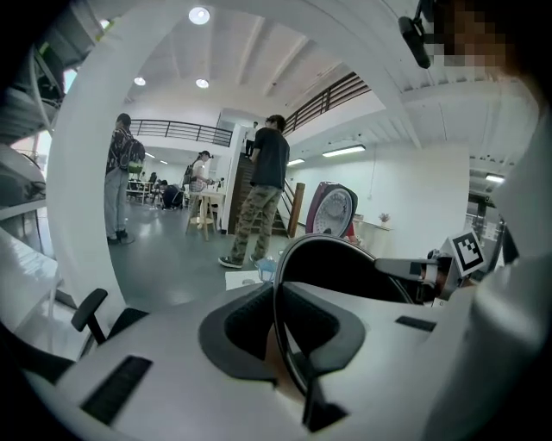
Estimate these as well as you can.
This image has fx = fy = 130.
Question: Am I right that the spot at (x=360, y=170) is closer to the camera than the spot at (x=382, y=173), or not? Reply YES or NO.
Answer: NO

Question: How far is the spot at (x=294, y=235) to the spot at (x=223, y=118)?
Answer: Roughly 5.56 metres

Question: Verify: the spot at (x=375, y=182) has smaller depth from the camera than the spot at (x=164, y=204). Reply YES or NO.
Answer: YES

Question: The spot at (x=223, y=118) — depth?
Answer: Roughly 4.50 metres

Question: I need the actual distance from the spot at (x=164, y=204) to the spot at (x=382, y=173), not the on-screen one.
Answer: Roughly 5.53 metres

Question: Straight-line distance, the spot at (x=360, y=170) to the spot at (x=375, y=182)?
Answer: Roughly 0.52 metres

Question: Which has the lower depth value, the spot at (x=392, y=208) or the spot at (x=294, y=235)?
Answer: The spot at (x=392, y=208)

